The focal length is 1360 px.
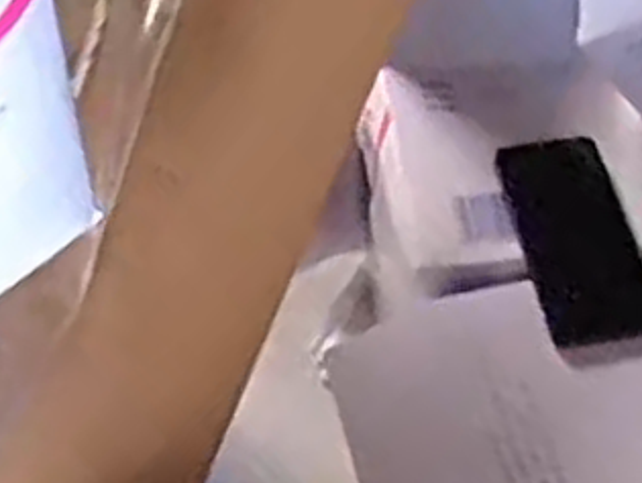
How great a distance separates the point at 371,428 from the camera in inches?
35.00

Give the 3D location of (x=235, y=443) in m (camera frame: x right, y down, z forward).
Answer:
(-0.071, 0.167, 1.140)

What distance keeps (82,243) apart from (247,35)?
0.169 m

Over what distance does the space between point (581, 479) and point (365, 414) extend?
14.6 cm

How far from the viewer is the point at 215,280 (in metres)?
0.649

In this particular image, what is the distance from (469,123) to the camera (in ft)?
3.295

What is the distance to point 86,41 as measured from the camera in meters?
0.632

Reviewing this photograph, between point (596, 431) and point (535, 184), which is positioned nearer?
point (596, 431)

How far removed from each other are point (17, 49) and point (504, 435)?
1.644 feet

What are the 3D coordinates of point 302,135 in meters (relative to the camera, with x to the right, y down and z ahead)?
(-0.010, -0.056, 0.709)

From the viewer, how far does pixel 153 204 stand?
0.628 m

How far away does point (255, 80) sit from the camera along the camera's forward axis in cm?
69.7

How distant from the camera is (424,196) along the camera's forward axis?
0.975 m

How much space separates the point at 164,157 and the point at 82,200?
10.0cm

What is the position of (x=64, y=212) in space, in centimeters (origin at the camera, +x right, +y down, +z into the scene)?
(-10.1, -1.1, 53.4)

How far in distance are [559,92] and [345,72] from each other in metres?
0.320

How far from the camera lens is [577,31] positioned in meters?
0.994

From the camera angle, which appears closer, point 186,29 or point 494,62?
point 186,29

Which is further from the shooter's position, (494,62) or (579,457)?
(494,62)

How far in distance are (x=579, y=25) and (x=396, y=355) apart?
0.285 meters

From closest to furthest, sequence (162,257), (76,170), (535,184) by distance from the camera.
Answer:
(76,170)
(162,257)
(535,184)

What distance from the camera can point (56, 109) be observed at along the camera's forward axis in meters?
0.494

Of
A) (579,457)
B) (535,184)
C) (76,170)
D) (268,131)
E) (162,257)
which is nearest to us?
(76,170)
